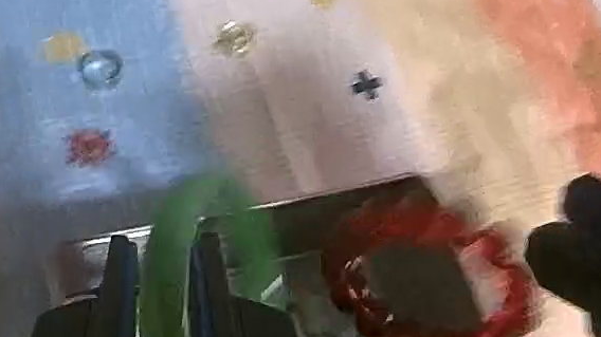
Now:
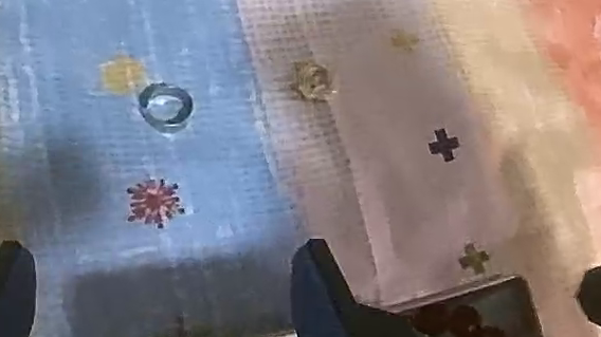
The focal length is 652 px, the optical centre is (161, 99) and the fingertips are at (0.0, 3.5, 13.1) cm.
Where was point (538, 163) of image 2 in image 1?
[469, 99]
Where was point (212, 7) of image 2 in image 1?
out of view
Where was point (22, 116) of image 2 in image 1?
out of view
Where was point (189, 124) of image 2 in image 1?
[121, 82]
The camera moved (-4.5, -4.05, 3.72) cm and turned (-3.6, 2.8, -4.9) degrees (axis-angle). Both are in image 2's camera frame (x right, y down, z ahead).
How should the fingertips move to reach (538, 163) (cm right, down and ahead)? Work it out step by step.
Match in image 1: (469, 99)
Lens distortion: too large to triangulate
Depth by eye ~ 30.1 cm
Right of the camera ~ 19.8 cm
Down from the camera ~ 3.3 cm
From the fingertips = (right, down, depth) - fingertips = (19.8, 3.3, 30.1) - (0.0, 3.5, 13.1) = (19.8, -0.2, 17.0) cm
Between the fingers? no
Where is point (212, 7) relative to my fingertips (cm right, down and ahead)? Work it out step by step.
Match in image 1: out of view, so can't triangulate
Depth by eye ~ 29.8 cm
Right of the camera = (x - centre x) * depth / focal length = (212 - 161) * 29.8 / 652 = 2.3 cm
Down from the camera = (y - centre y) * depth / focal length = (7 - 99) * 29.8 / 652 = -4.2 cm
From the fingertips = (right, down, depth) - fingertips = (2.3, -4.2, 29.8) - (0.0, 3.5, 13.1) = (2.3, -7.7, 16.7) cm
Between the fingers? no
